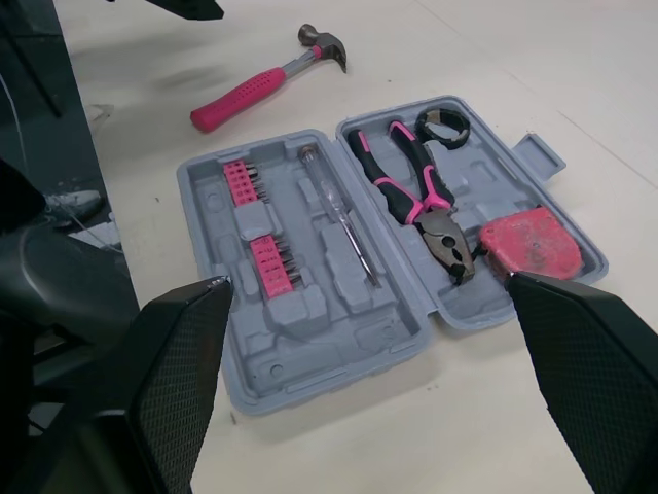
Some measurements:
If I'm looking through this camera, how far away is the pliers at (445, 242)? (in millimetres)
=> approximately 283 mm
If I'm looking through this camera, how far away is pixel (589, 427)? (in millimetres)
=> approximately 71 mm
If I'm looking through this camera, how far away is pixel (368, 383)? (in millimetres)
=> approximately 240 mm
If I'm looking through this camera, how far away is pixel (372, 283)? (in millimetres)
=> approximately 264 mm
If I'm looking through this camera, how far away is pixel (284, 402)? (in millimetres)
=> approximately 217 mm
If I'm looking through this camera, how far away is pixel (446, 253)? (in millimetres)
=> approximately 273 mm
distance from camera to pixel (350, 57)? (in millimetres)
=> approximately 443 mm
